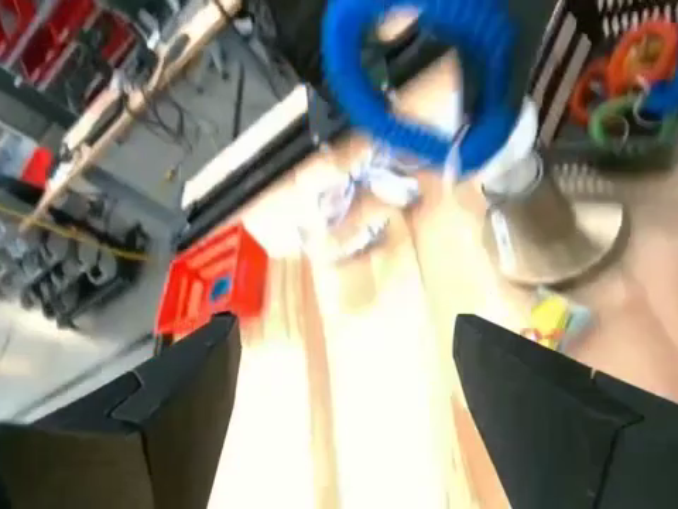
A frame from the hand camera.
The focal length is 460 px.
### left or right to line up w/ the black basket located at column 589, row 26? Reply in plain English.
To center on the black basket located at column 589, row 26, the arm must translate right.

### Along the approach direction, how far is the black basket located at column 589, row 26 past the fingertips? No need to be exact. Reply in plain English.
Along where the gripper points, the separation between its tips and the black basket located at column 589, row 26 is 32 cm.

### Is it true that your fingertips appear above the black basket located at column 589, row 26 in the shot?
No.

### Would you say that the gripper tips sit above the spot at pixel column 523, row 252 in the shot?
No.

